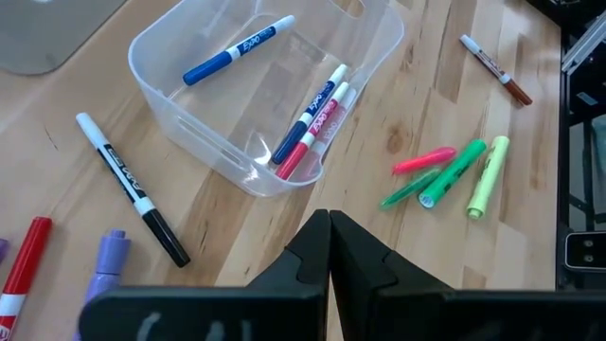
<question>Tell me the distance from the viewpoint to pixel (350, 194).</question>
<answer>In this image, the depth of pixel (350, 194) is roughly 294 millimetres.</answer>
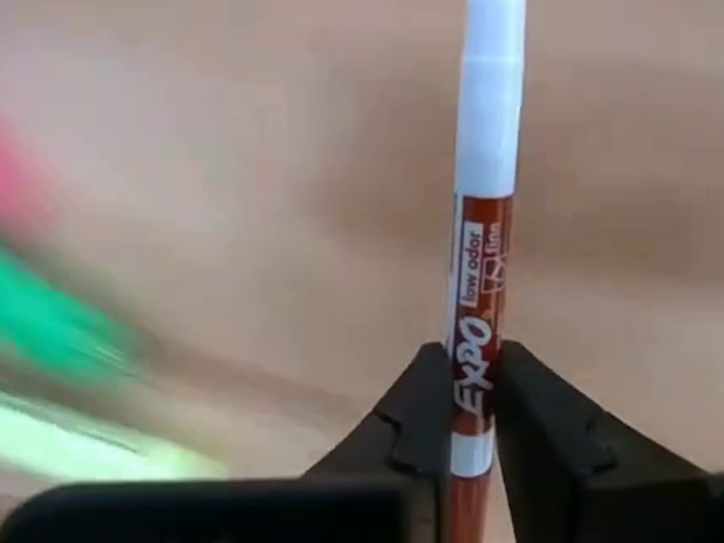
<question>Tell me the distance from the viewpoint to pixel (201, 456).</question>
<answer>In this image, the depth of pixel (201, 456) is roughly 149 millimetres.</answer>
